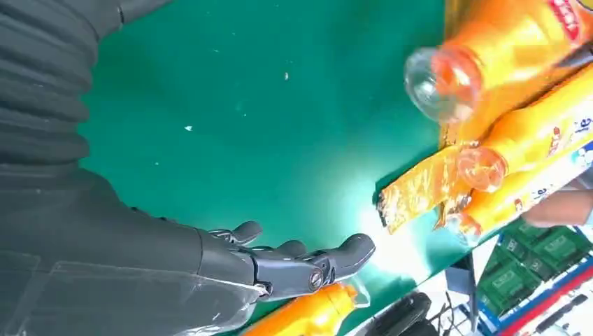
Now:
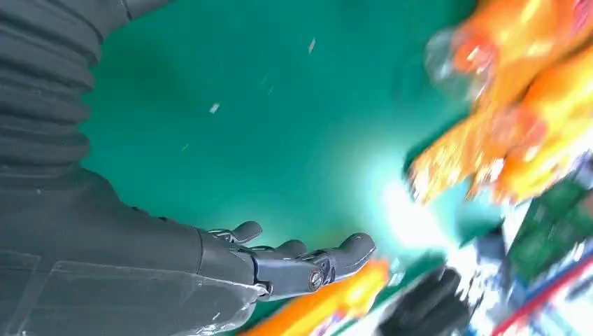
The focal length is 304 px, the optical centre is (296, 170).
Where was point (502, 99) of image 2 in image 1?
[468, 136]
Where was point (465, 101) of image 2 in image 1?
[435, 132]
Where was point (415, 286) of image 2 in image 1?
[386, 312]
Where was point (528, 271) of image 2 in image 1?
[498, 300]
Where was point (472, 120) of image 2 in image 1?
[440, 152]
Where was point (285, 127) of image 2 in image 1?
[257, 151]
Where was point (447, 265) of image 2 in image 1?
[418, 291]
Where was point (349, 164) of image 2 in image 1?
[319, 189]
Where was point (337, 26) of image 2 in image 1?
[310, 60]
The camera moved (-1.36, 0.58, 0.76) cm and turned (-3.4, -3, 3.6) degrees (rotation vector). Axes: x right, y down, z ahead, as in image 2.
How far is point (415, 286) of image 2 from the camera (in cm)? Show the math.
Same point in image 1: (386, 312)
Lens distortion: small
With the camera's turn undone = (386, 312) rotated by (3.4, 3, -3.6) degrees = (409, 287)
Shift in x = 409 - 415 = -6 px, too small to triangulate
Depth ~ 73.7 cm
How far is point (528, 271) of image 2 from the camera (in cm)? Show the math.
Same point in image 1: (498, 300)
Lens distortion: small
With the camera's turn undone = (498, 300) rotated by (3.4, 3, -3.6) degrees = (524, 270)
Shift in x = 524 - 528 = -4 px, too small to triangulate
Depth ~ 206.1 cm
